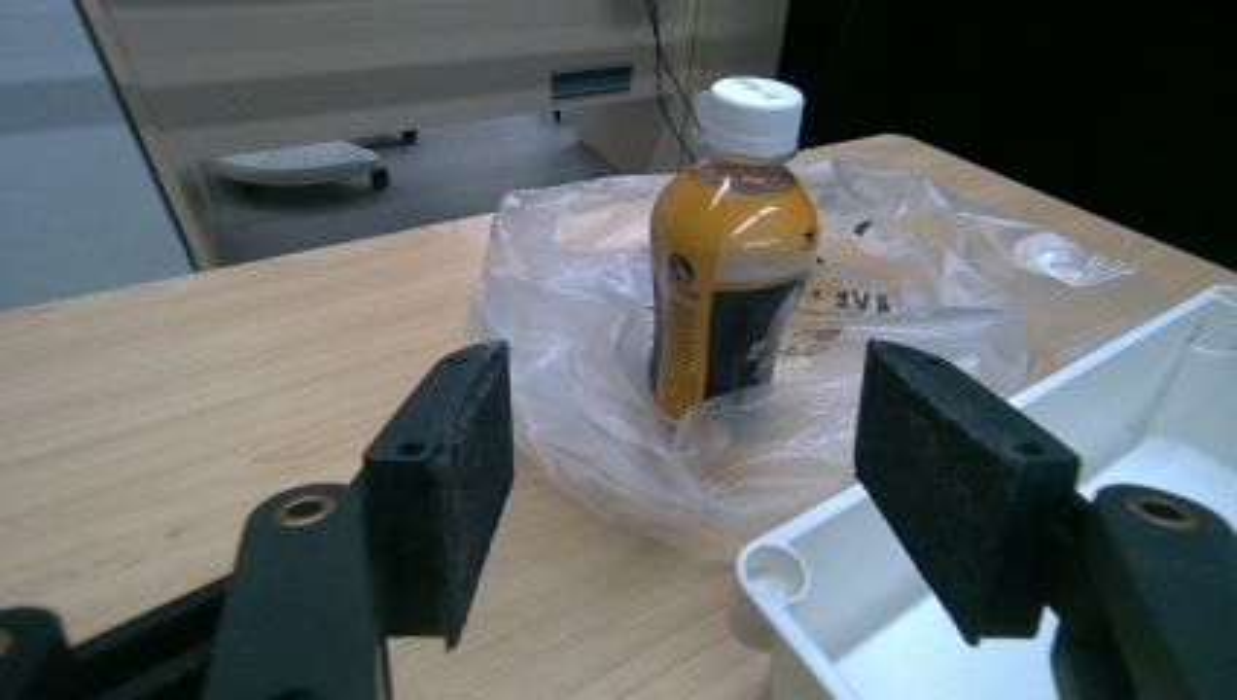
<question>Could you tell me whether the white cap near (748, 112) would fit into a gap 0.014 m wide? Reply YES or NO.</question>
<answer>NO</answer>
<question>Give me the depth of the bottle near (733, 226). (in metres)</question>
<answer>approximately 0.202 m</answer>
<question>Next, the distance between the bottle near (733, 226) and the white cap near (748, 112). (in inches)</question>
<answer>approximately 1.3 in</answer>
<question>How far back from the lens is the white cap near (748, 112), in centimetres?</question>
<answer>approximately 19.0 cm</answer>
